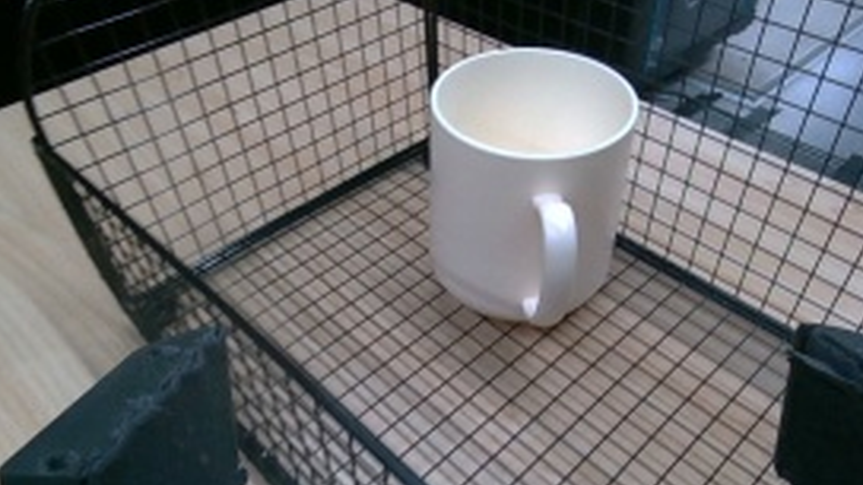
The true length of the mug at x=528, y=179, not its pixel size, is 5 inches.
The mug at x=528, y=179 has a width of 3 inches.
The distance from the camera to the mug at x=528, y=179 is 10 inches.
